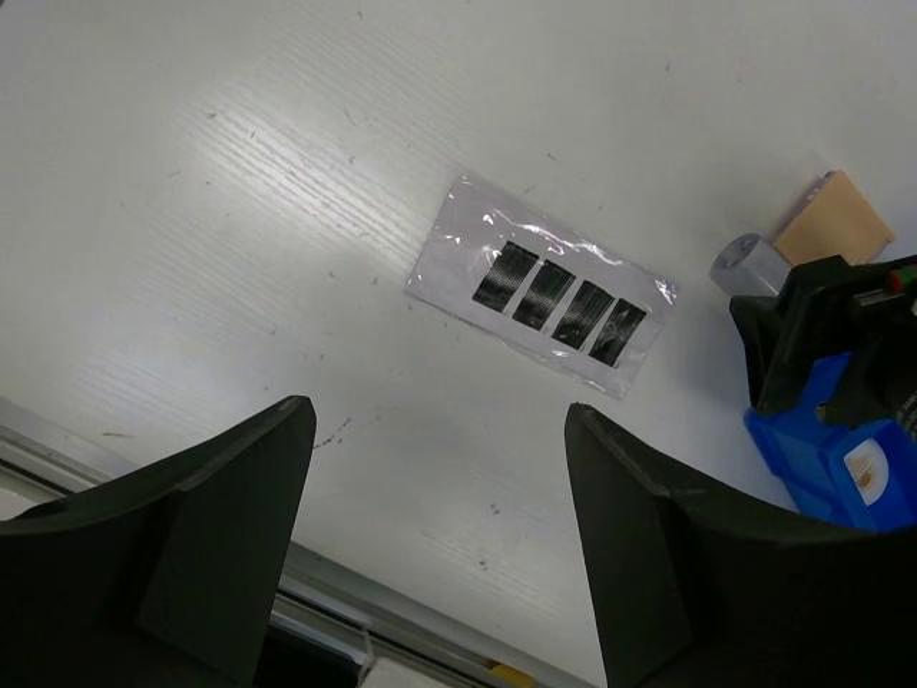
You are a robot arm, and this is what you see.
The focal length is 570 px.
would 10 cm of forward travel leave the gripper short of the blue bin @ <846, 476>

no

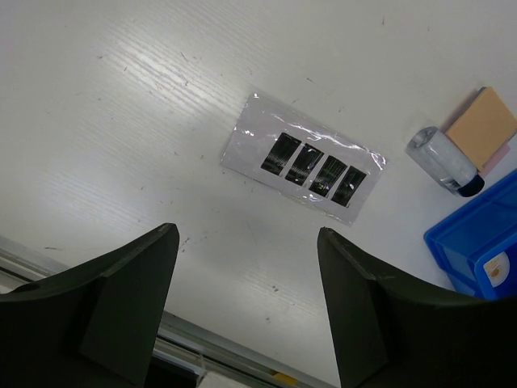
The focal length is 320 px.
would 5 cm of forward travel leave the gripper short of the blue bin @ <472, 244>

yes

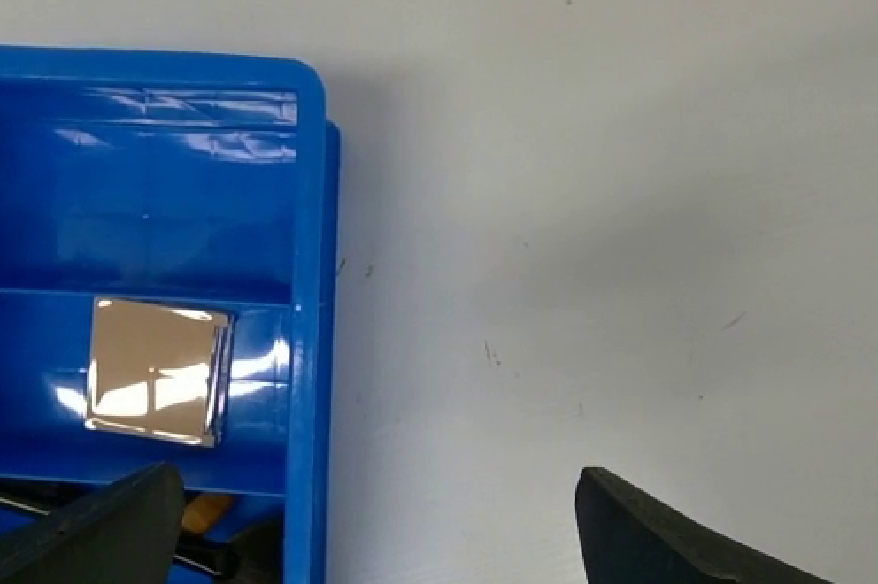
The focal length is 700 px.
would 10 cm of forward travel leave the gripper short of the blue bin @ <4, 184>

yes

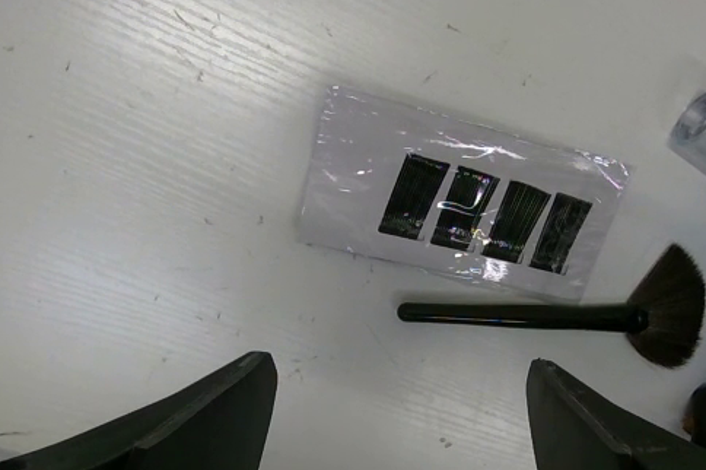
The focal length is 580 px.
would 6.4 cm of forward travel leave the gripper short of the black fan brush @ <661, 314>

yes

